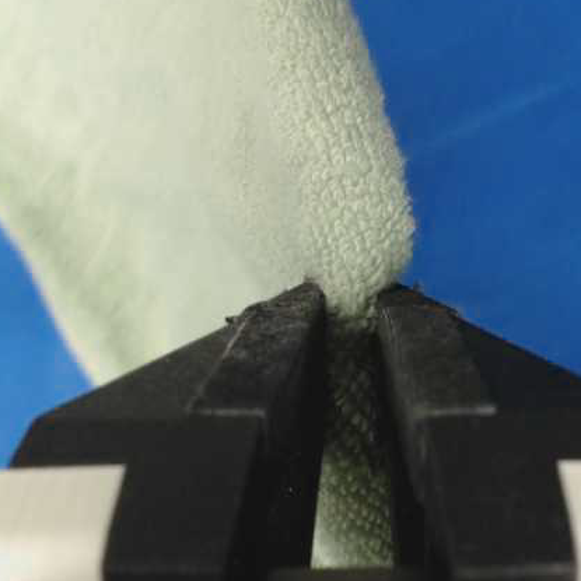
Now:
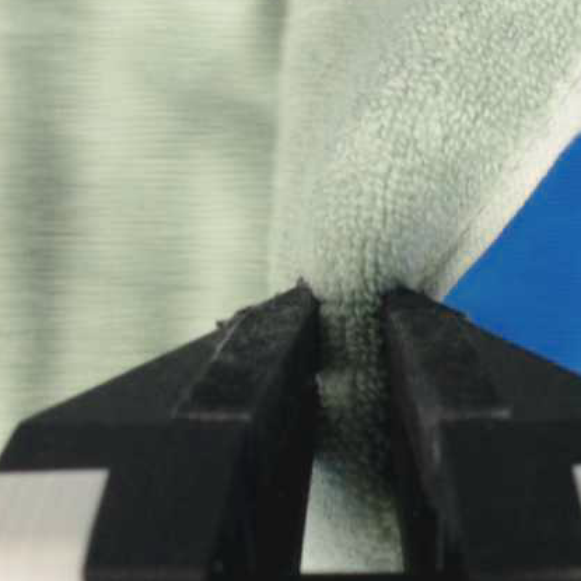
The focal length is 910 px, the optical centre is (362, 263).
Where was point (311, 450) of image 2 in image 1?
moved
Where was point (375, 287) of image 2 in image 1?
moved
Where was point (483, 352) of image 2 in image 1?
on the gripper
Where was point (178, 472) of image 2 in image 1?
on the gripper
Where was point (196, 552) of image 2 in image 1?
on the gripper
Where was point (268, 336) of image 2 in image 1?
on the gripper
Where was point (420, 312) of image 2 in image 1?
on the gripper
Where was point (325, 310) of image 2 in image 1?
moved
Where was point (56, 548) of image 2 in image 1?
on the gripper
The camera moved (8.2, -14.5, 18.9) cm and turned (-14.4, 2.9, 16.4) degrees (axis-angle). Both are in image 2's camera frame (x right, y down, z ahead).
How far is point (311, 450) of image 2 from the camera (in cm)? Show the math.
Same point in image 1: it moved, so can't triangulate
Estimated depth ≈ 13.6 cm
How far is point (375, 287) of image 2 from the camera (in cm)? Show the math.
Same point in image 1: it moved, so can't triangulate
Estimated depth ≈ 13.5 cm
